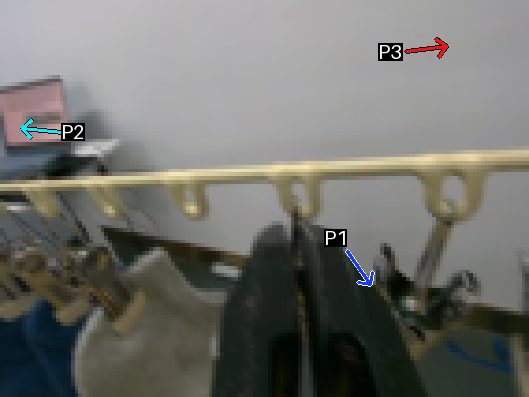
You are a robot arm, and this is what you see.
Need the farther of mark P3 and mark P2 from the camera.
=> Mark P2.
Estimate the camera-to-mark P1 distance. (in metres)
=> Approximately 0.07 m.
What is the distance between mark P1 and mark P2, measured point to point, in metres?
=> Approximately 1.30 m.
